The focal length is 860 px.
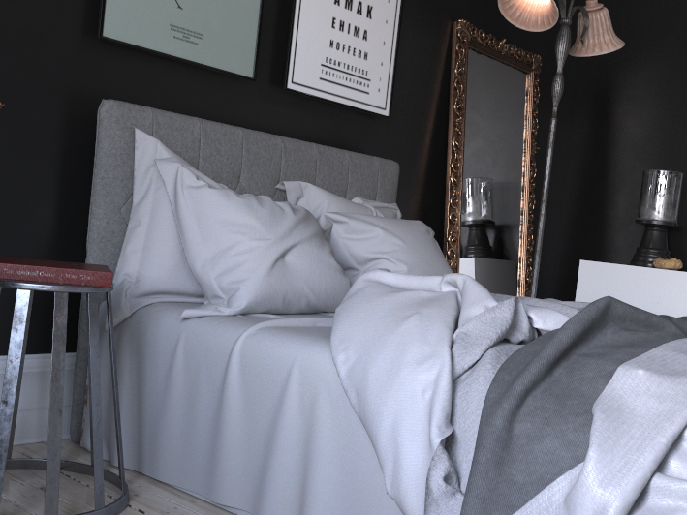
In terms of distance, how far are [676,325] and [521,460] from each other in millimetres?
696

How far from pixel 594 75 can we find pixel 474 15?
136 centimetres

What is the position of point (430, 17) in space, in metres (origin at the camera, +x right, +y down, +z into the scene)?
(0.49, -1.34, 4.82)

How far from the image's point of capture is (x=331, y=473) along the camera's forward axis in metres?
2.38

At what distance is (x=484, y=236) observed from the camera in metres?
5.24

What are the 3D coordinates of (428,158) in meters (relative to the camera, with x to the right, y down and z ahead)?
(0.49, -0.57, 4.94)

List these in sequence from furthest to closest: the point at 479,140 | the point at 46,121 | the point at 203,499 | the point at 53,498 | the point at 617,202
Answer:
the point at 617,202 > the point at 479,140 > the point at 46,121 > the point at 203,499 > the point at 53,498

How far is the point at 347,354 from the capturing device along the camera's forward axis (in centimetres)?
237

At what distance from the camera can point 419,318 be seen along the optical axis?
2366mm

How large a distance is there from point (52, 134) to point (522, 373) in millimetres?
2051

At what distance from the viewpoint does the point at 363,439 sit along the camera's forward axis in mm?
2316

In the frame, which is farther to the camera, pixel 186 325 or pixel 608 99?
pixel 608 99

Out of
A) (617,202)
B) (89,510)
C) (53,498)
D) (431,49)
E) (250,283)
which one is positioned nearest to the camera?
(53,498)

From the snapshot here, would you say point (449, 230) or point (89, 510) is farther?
point (449, 230)

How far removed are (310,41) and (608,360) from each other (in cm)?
256

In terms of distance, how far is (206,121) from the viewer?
3541 mm

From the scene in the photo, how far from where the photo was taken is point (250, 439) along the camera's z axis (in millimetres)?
2609

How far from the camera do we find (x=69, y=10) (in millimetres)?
3192

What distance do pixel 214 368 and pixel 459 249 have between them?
2532 mm

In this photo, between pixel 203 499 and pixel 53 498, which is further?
pixel 203 499

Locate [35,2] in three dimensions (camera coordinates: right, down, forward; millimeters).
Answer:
(-1088, -902, 3092)

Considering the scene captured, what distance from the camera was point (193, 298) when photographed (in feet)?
10.4

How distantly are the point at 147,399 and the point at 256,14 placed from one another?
179 cm
